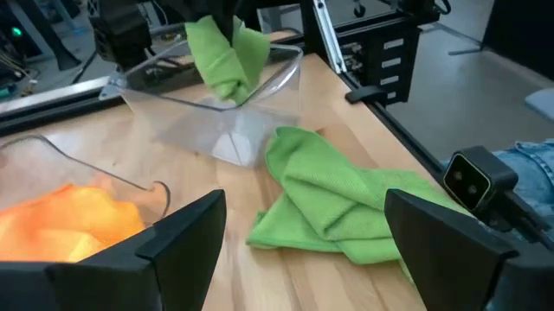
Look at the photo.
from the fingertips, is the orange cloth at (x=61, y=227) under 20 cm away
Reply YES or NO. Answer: NO
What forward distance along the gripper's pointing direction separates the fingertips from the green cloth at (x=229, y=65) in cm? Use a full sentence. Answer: In the pointing direction, the distance still to close between the jaws and the green cloth at (x=229, y=65) is 22.2 cm.
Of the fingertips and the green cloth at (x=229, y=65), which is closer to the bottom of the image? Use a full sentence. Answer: The fingertips are nearer the bottom of the image than the green cloth at (x=229, y=65).
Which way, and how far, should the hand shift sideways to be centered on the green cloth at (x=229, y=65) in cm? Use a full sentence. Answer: Taken left-right from the claw, the green cloth at (x=229, y=65) is located 6.4 cm to the left.
